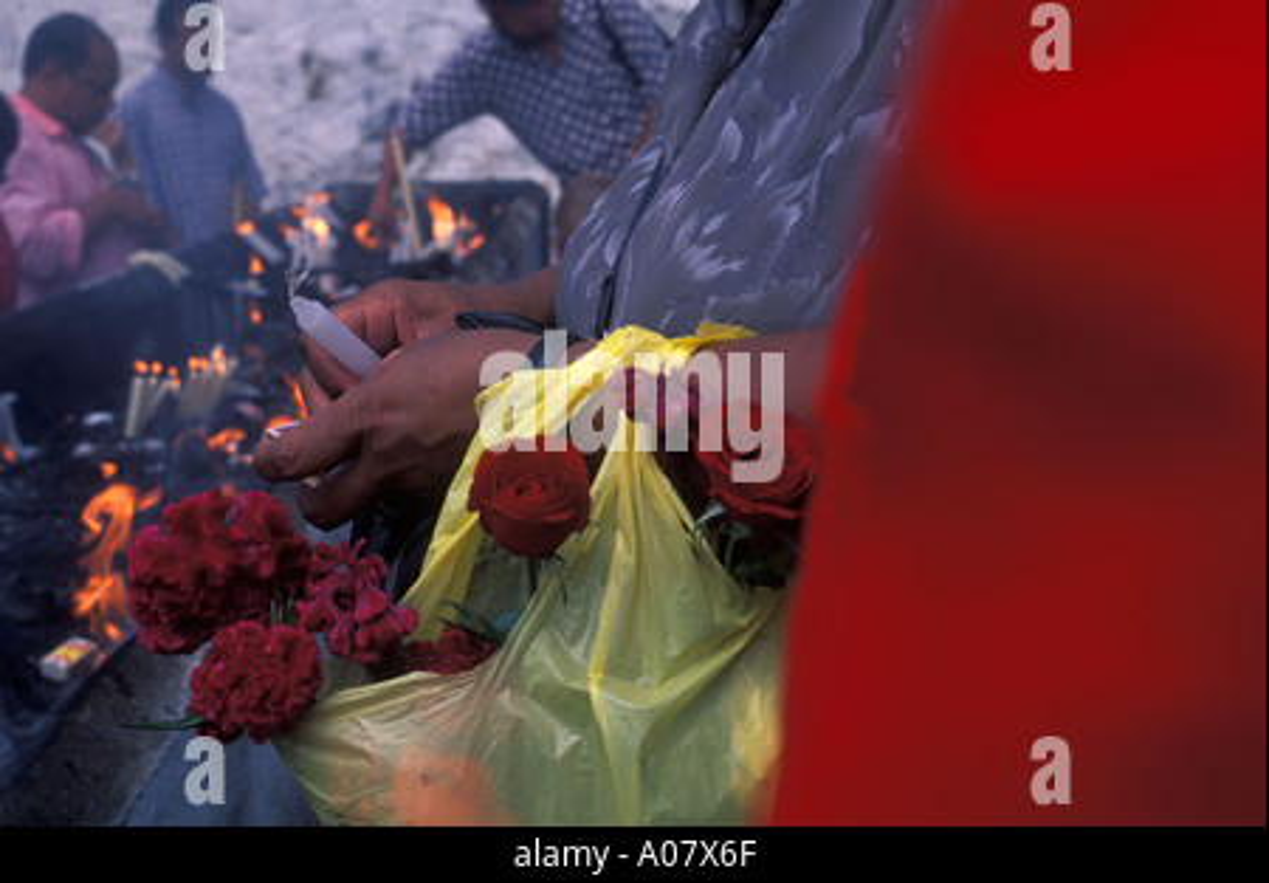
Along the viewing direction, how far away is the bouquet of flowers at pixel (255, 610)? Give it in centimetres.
~83.8cm
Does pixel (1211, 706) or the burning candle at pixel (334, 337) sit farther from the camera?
The burning candle at pixel (334, 337)
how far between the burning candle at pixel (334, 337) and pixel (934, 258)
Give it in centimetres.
~44.4cm
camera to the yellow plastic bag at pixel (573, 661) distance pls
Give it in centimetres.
~78.8cm
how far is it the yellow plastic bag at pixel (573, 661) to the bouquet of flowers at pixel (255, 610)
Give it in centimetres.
~16.9cm
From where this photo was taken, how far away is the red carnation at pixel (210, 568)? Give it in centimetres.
~81.0cm
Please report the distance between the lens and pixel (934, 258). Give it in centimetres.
~52.6cm
